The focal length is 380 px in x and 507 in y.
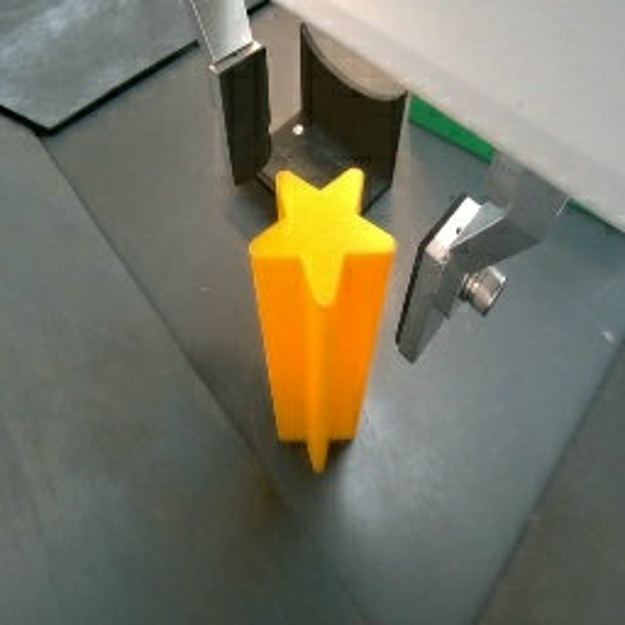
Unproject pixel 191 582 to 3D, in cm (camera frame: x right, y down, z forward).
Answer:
(-5.2, 9.3, 17.3)

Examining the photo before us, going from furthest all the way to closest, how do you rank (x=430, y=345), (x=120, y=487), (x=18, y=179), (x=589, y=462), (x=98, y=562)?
(x=18, y=179), (x=430, y=345), (x=589, y=462), (x=120, y=487), (x=98, y=562)

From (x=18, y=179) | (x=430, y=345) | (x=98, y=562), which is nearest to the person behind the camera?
(x=98, y=562)

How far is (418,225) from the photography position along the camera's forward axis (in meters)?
0.343

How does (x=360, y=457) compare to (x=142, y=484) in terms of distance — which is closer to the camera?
(x=142, y=484)

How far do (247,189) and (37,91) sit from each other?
0.799ft

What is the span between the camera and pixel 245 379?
284mm

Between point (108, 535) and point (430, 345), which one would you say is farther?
point (430, 345)

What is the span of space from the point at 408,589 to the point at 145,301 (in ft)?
0.789

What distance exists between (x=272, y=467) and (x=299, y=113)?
0.911ft

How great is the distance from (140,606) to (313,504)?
0.384ft

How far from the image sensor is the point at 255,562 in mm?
196

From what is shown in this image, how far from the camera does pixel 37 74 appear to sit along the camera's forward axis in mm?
397

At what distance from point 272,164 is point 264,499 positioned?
0.240m

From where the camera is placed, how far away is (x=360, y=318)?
6.39 inches

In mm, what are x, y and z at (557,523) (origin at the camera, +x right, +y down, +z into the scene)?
(148, 93, 221)

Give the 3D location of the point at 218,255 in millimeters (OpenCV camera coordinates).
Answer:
(-76, -38, 334)

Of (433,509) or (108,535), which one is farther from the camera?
(433,509)

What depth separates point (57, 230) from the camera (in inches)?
11.75

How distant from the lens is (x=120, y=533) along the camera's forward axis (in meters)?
0.171

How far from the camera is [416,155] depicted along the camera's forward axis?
0.382 m

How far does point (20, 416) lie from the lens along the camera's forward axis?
18.2cm

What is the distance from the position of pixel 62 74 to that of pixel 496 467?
0.499 meters
